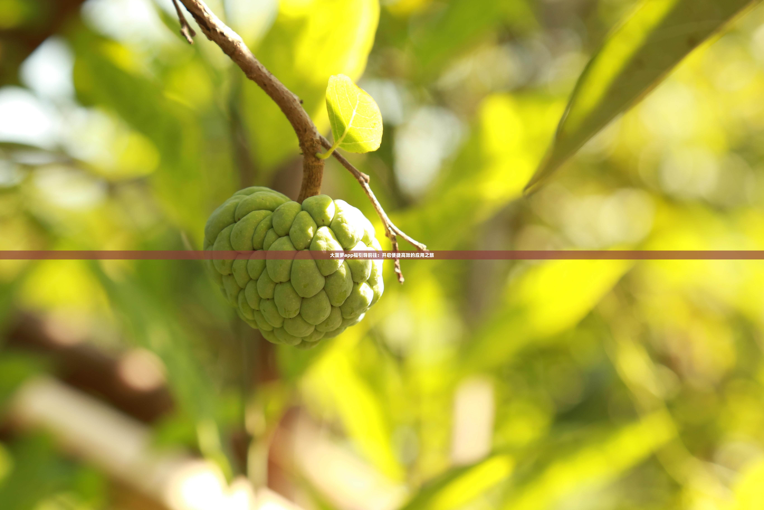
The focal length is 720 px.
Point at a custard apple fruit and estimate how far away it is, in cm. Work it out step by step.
Position in the image: (294, 280)
Endpoints: (208, 219), (370, 305)
Size in the image = √((370 - 208)² + (305 - 219)²) = 183 px
Physical size ≈ 7.3 cm
Depth = focal length · physical size / size in the image = 720 · 7.3 / 183 = 28.7 cm
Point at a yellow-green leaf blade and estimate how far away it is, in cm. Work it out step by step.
Position in the image: (353, 116)
Endpoints: (335, 75), (368, 151)
Size in the image = √((368 - 335)² + (151 - 75)²) = 83 px
Physical size ≈ 3.1 cm
Depth = focal length · physical size / size in the image = 720 · 3.1 / 83 = 26.9 cm
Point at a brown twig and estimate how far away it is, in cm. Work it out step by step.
Position in the image: (377, 208)
Endpoints: (324, 138), (402, 281)
Size in the image = √((402 - 324)² + (281 - 138)²) = 163 px
Physical size ≈ 6.1 cm
Depth = focal length · physical size / size in the image = 720 · 6.1 / 163 = 26.9 cm
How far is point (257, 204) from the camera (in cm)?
29.6
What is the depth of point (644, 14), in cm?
32.1
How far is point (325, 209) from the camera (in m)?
0.283
